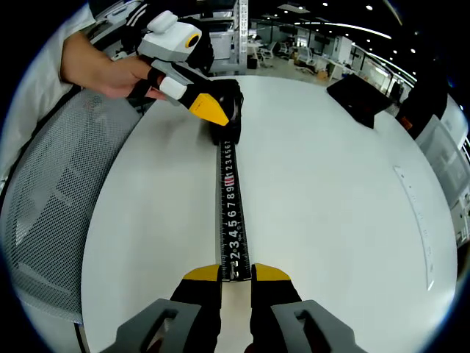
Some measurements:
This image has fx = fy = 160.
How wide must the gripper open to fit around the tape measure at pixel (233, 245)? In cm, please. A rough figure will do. 2 cm
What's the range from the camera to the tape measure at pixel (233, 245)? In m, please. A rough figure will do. 0.12 m
